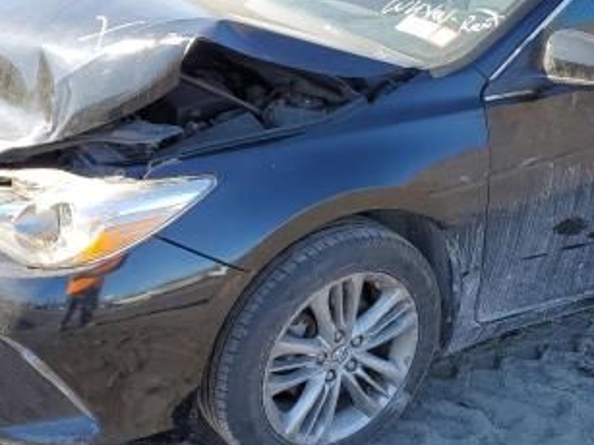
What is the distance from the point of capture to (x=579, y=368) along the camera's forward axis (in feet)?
12.0

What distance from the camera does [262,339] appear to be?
275 centimetres

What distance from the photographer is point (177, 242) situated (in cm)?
255

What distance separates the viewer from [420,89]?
2.96 meters

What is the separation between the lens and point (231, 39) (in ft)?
9.01

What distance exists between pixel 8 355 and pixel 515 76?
1.67 metres

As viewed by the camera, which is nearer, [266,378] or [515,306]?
[266,378]

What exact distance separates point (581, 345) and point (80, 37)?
2170 mm

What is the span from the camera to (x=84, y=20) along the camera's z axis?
2.99m

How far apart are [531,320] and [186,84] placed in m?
1.42

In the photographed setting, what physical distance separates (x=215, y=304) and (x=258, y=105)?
601 mm

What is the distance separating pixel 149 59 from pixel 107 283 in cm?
62

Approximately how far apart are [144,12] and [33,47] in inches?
13.7

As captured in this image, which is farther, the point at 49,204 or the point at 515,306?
the point at 515,306

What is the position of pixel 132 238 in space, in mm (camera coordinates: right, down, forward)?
(-400, 39, 2523)

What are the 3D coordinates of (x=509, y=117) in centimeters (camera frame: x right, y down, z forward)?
(66, -33, 307)

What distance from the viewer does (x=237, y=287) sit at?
265 cm

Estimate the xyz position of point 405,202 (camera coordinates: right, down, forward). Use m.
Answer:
(0.31, -0.06, 2.90)

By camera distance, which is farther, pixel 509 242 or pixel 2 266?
pixel 509 242

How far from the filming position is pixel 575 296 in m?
3.46

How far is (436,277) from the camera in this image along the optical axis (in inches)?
122
